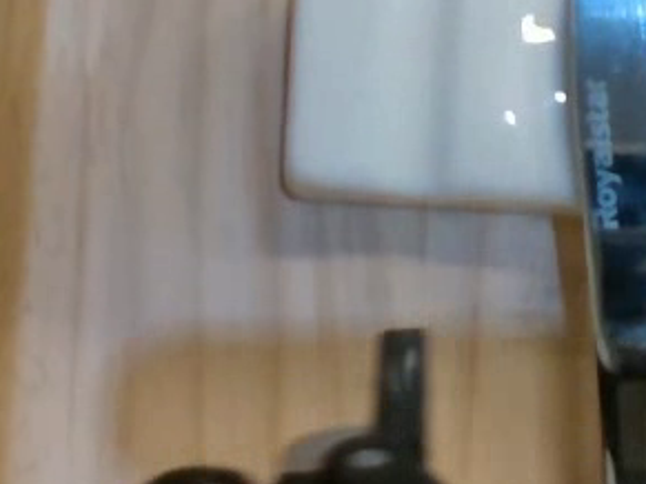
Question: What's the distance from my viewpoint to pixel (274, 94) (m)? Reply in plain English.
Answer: Pixel (274, 94) is at a depth of 0.24 meters.

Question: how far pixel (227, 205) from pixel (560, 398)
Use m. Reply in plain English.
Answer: The direct distance between pixel (227, 205) and pixel (560, 398) works out to 0.07 meters.

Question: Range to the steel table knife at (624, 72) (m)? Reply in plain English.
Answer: From where the picture was taken, the steel table knife at (624, 72) is about 0.21 meters away.

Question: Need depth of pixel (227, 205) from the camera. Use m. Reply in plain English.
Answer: The distance from the camera to pixel (227, 205) is 0.24 meters.

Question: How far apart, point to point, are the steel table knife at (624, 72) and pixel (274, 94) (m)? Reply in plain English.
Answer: The distance from the steel table knife at (624, 72) to pixel (274, 94) is 0.06 meters.

